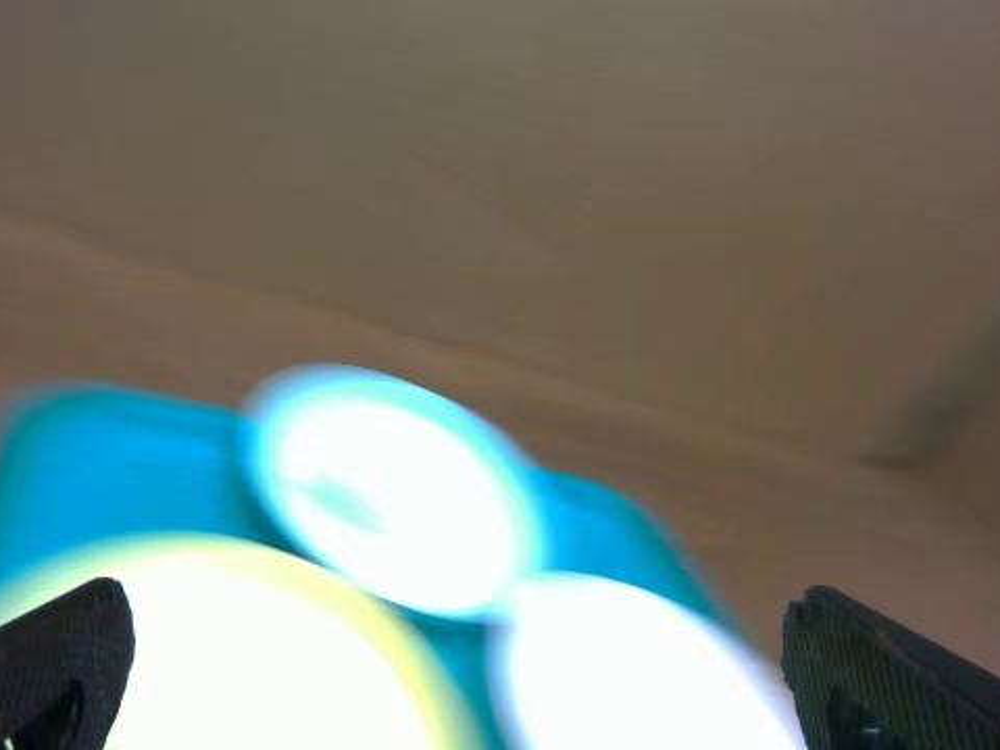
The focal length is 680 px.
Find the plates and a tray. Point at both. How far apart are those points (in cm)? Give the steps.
Plates: pixel (386, 490), depth ≈ 40.9 cm
Tray: pixel (105, 451), depth ≈ 34.8 cm
Gap in the image plane ≈ 14.2 cm
Depth gap = 40.9 - 34.8 = 6.1 cm
Total distance = sqrt(gap in the image plane^2 + depth gap^2) = sqrt(14.2^2 + 6.1^2) = 15.5 cm
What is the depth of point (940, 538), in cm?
82.7
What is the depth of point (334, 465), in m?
0.400
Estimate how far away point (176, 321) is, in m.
0.491
